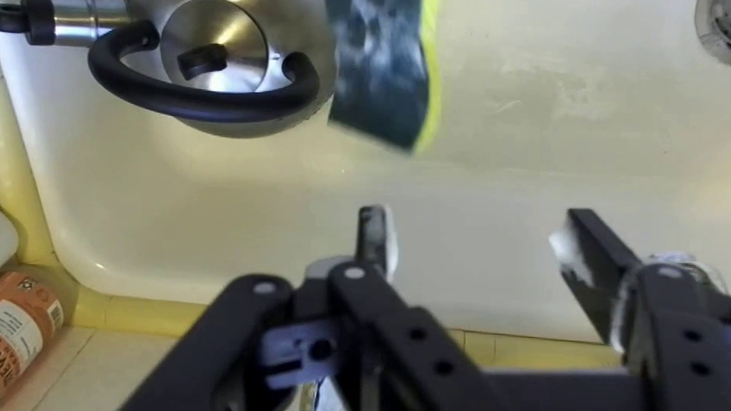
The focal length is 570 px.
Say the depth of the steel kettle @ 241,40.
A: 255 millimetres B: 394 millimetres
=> B: 394 millimetres
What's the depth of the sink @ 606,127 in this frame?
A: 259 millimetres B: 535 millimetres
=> B: 535 millimetres
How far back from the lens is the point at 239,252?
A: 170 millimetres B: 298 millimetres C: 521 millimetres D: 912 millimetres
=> C: 521 millimetres
